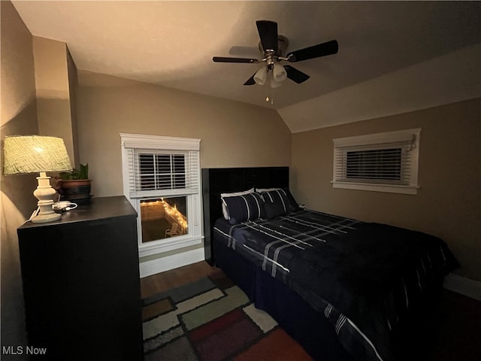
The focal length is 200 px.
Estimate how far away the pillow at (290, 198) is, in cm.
311.7
